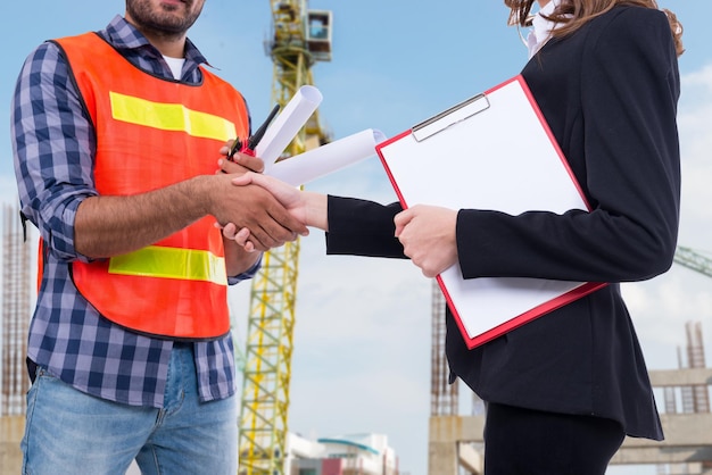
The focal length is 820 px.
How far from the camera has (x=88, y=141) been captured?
1626mm

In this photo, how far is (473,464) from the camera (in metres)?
19.1

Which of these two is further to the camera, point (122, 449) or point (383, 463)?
point (383, 463)

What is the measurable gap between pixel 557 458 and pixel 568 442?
25mm

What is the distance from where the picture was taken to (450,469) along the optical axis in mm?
15406

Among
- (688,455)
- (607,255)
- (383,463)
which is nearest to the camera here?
(607,255)

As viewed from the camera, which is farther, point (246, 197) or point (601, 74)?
point (246, 197)

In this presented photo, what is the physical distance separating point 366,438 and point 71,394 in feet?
110

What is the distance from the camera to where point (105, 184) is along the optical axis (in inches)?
64.4

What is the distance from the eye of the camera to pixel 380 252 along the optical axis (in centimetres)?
141

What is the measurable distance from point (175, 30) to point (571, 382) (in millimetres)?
1240

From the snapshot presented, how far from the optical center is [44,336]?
1549mm

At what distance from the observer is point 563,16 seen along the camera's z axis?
1269 millimetres

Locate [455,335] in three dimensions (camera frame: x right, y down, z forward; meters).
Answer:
(0.15, 0.15, 1.26)

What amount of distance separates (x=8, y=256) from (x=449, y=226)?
69.8ft

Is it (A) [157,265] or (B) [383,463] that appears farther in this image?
(B) [383,463]

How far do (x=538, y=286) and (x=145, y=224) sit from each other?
0.76 metres

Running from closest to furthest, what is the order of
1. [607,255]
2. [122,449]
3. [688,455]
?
[607,255] → [122,449] → [688,455]

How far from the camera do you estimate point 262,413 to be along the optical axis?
2375cm

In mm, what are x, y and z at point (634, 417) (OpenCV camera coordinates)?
(391, 253, 1150)

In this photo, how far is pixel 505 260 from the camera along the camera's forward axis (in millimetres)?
1141

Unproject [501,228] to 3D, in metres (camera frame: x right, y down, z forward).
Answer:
(0.20, -0.01, 1.14)

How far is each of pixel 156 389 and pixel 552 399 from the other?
31.7 inches
